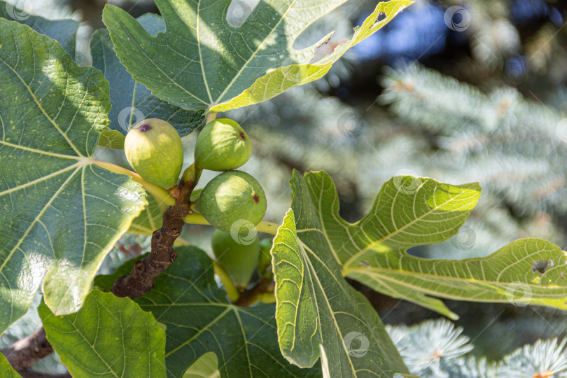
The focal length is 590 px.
Would a ruler show the green fig fruit located at (155, 152) as wider than 49 mm? Answer: no
Please tell me the depth of the green fig fruit located at (155, 152) as seen from the camera. I need it in mm. Answer: 368 mm
